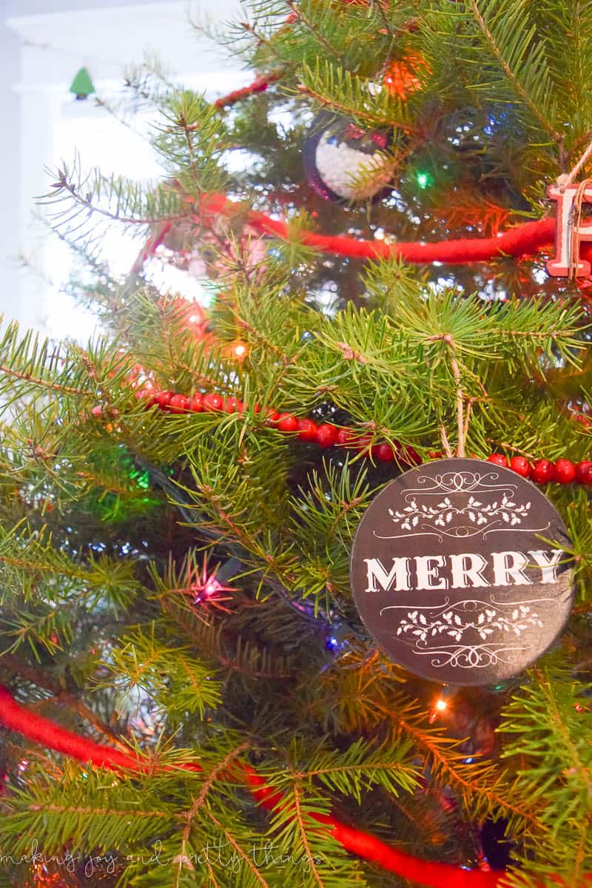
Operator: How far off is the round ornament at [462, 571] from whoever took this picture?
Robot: approximately 17.1 in
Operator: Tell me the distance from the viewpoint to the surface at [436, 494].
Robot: approximately 17.3 in
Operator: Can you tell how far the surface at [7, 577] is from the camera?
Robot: approximately 19.1 in
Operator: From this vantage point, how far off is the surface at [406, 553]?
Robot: approximately 17.2 in
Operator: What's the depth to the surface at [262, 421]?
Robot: approximately 18.1 in
